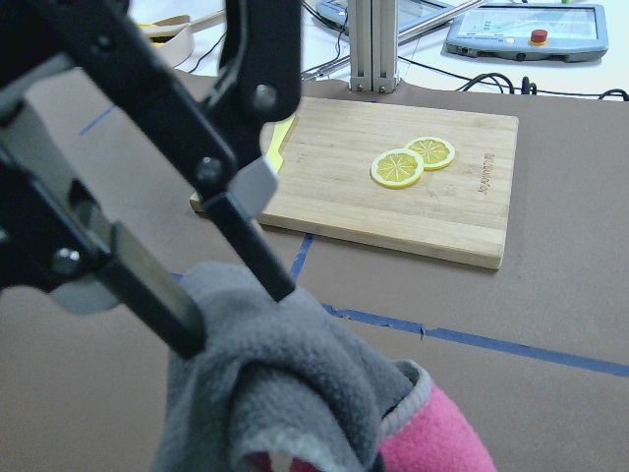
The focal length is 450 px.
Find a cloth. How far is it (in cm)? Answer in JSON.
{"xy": [282, 379], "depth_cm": 12.3}
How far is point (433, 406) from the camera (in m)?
0.157
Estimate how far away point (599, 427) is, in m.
0.308
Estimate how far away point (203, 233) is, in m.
0.483
